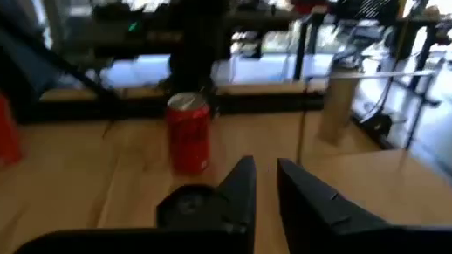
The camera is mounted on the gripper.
To grasp the red can near (188, 119), the gripper must open about 61 mm.
The actual length of the red can near (188, 119) is close to 130 mm.
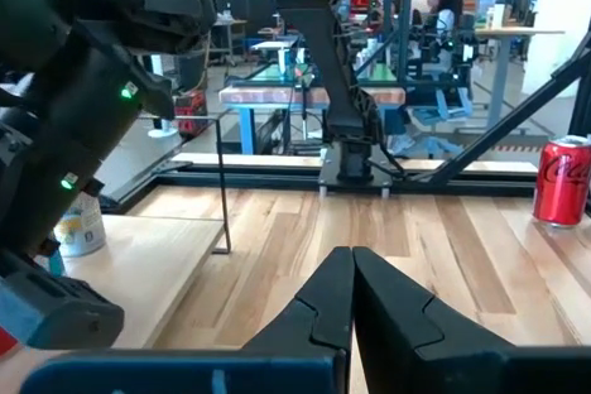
The actual length of the red Coca-Cola can near (570, 154) is close to 129 mm.
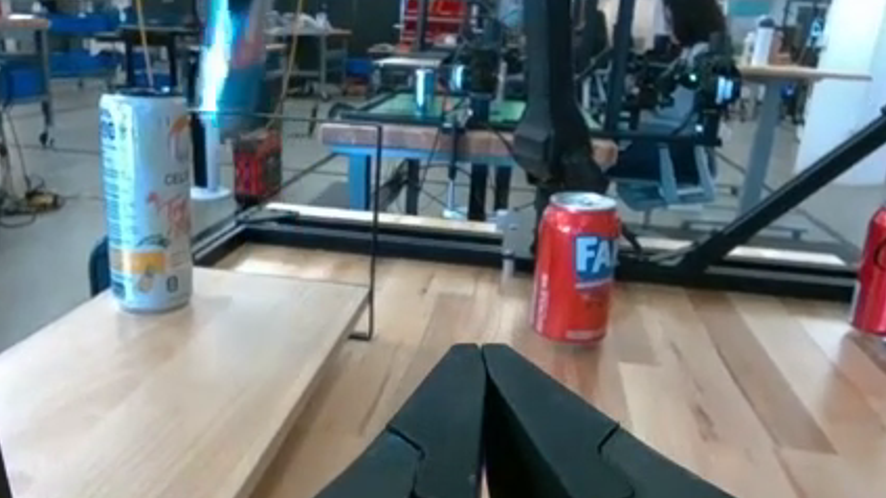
The actual length of the pale canned beverage near (145, 116) is close to 154 mm.
